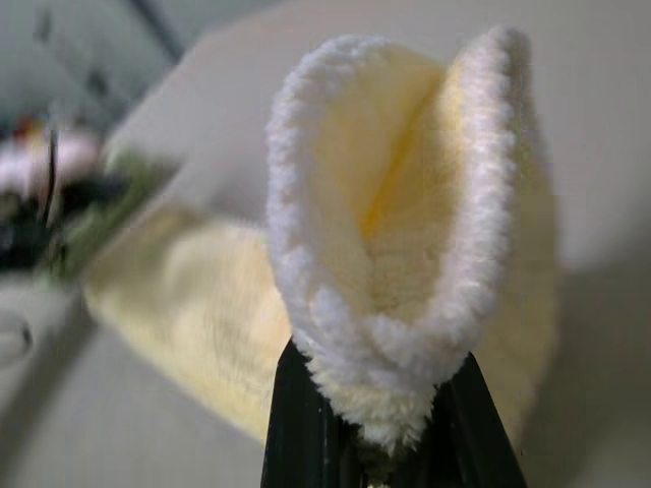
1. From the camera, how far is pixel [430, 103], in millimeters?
about 90 mm
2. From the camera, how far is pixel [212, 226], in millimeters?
about 260 mm
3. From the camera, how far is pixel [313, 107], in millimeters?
about 68 mm
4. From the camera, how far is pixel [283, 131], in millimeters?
about 63 mm
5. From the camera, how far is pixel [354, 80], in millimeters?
about 76 mm
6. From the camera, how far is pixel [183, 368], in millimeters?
about 222 mm
